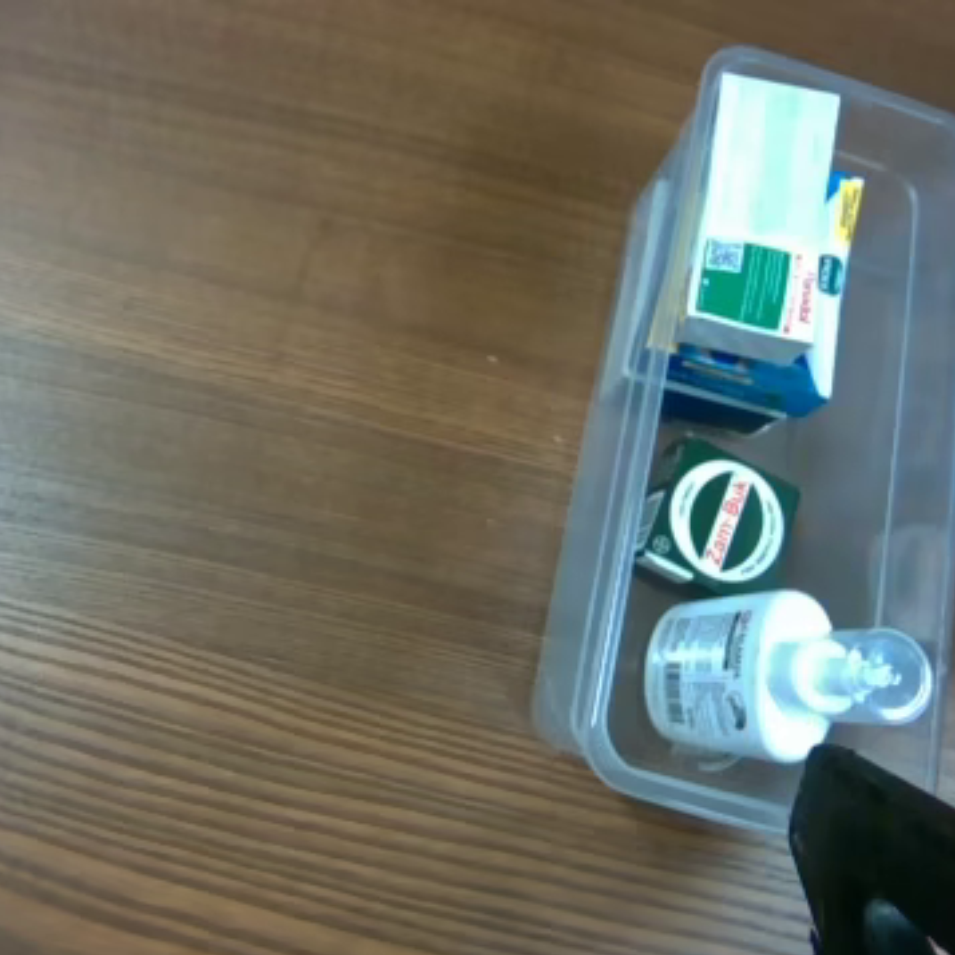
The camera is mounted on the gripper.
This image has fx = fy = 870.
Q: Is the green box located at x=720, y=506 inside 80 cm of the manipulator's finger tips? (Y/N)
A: Y
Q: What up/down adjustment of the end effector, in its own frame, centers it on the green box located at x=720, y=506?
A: down: 11.2 cm
